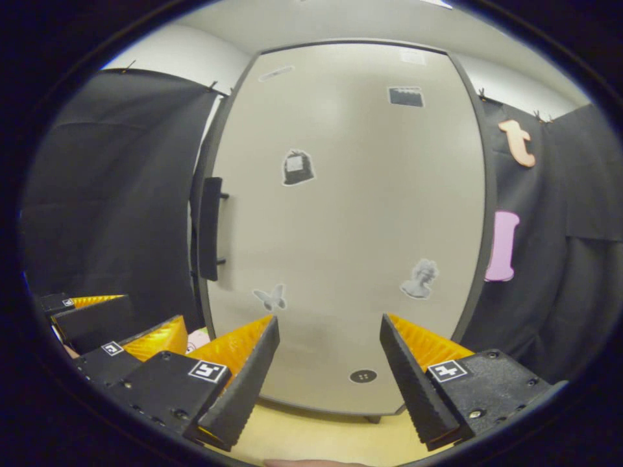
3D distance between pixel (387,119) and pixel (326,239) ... 7.0 inches
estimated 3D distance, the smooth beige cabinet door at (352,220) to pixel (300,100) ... 7.9 inches
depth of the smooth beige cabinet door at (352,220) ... 8.6 inches
